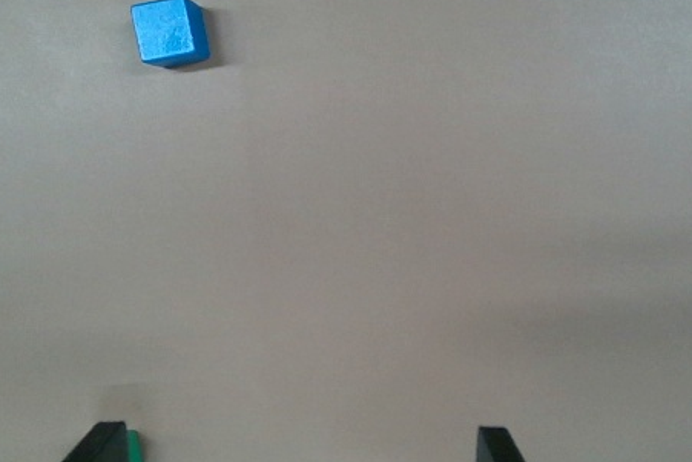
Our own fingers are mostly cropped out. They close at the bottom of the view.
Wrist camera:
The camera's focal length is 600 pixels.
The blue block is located 43.1 cm from the end effector's fingertips.
